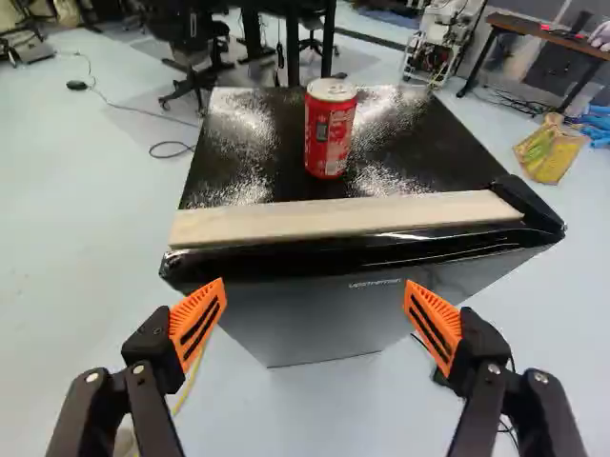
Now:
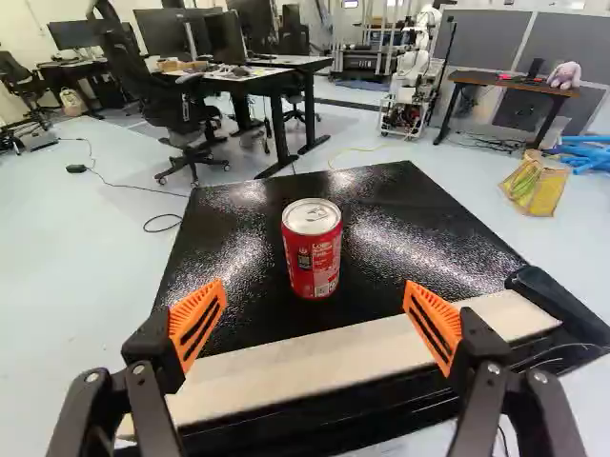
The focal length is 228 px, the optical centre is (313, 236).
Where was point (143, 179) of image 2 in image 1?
[146, 102]
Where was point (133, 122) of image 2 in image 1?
[134, 38]
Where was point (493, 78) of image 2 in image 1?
[533, 28]
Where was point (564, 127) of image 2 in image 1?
[594, 95]
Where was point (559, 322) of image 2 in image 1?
[522, 214]
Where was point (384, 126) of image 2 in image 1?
[408, 68]
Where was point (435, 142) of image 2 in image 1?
[458, 94]
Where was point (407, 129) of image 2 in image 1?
[431, 76]
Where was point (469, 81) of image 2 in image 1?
[507, 27]
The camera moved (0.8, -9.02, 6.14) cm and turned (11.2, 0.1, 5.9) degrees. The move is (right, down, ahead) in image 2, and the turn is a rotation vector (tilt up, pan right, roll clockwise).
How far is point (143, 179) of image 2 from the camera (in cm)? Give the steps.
Same point in image 1: (146, 102)
Lens distortion: small
Without the rotation = (146, 102) rotated by (-11.2, -0.1, -5.9) degrees = (149, 172)
Parallax in y = 172 − 179 = -7 px, too small to triangulate
Depth ≈ 211.1 cm
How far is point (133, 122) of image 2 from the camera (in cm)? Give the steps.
Same point in image 1: (134, 38)
Lens distortion: too large to triangulate
Depth ≈ 342.1 cm
